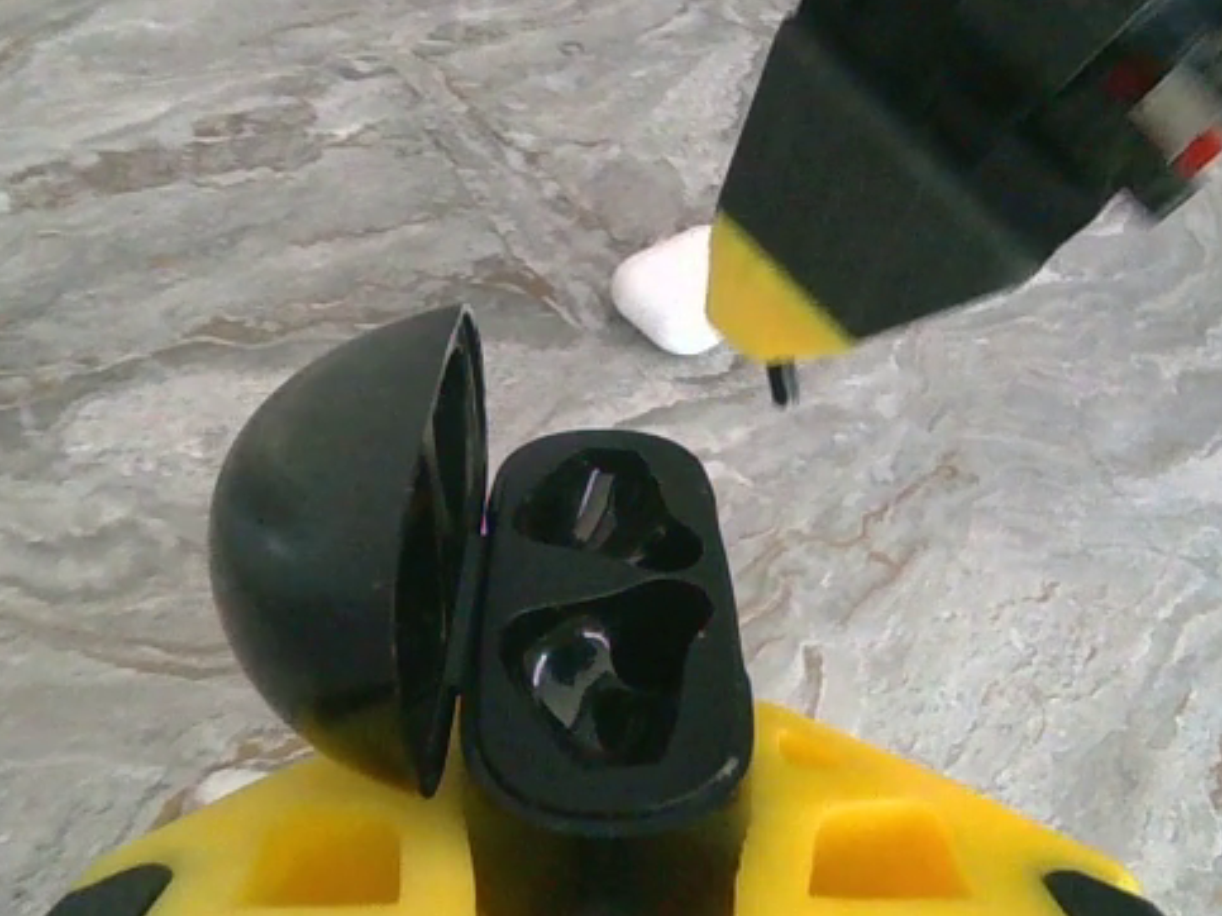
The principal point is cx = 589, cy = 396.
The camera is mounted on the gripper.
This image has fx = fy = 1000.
> How many mm is the case lid from the camera along each axis? The axes are x right, y up, z backward; give signed x, y, z.
(-15, -6, -63)
